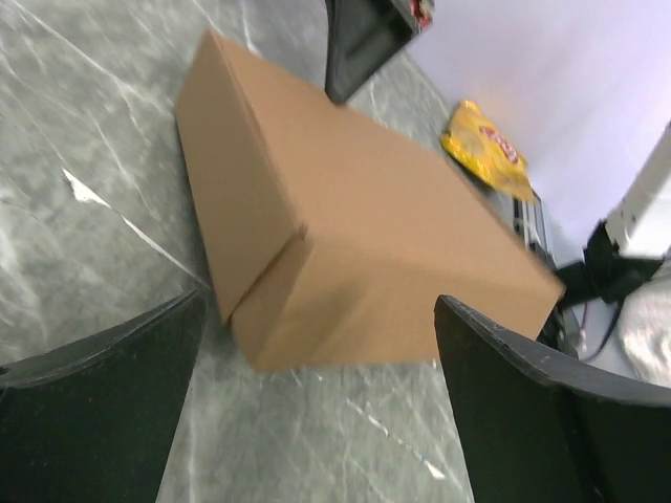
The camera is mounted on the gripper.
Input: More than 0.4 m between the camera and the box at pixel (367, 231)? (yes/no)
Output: no
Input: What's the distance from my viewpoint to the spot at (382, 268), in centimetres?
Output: roughly 18.3 cm
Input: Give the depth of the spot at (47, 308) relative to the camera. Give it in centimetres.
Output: roughly 18.4 cm
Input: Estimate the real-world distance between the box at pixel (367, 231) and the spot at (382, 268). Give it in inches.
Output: roughly 0.7 in
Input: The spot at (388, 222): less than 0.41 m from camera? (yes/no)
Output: yes
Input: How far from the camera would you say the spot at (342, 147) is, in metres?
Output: roughly 0.248 m
